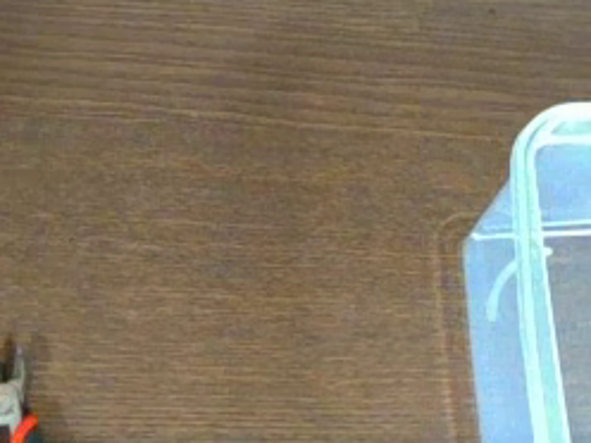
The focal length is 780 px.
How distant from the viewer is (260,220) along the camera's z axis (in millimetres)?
318

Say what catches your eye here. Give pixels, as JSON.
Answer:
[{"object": "clear container", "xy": [530, 267]}]

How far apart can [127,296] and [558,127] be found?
6.77 inches

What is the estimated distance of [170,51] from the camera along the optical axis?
340 millimetres

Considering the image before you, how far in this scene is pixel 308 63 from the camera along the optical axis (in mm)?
341

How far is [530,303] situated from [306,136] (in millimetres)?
143

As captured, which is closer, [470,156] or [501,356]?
[501,356]

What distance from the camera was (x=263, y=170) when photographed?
32.5 cm

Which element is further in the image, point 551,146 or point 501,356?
point 501,356

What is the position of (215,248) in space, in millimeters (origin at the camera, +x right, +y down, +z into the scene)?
(-32, 11, 313)

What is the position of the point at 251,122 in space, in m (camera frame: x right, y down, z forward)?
(-0.019, -0.042, 0.331)

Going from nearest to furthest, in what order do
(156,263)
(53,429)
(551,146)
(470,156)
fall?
(551,146) < (53,429) < (156,263) < (470,156)

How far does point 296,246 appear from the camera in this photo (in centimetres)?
31.5

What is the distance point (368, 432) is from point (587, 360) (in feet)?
0.300

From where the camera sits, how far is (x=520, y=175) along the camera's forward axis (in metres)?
0.225

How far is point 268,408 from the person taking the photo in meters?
0.295

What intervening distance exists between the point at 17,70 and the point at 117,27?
47mm

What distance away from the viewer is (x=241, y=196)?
0.321 meters
